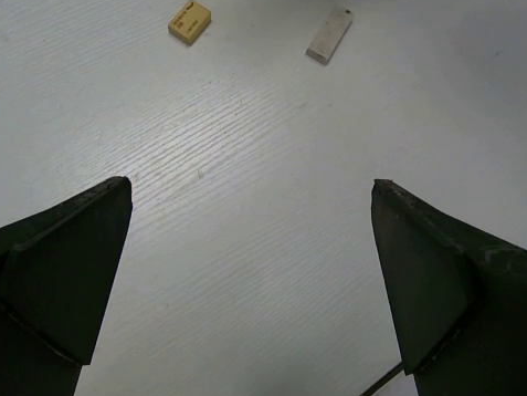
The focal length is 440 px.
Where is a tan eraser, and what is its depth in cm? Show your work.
Pixel: (192, 18)
Endpoints: (177, 37), (203, 7)
Span in pixels = √((203 - 177)² + (37 - 7)²) = 40 px
Real span ≈ 3.4 cm
Distance from the camera = focal length × real span / span in pixels = 440 × 3.4 / 40 = 37.4 cm
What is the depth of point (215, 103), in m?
0.36
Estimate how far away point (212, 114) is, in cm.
35.6
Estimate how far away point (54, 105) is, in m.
0.34
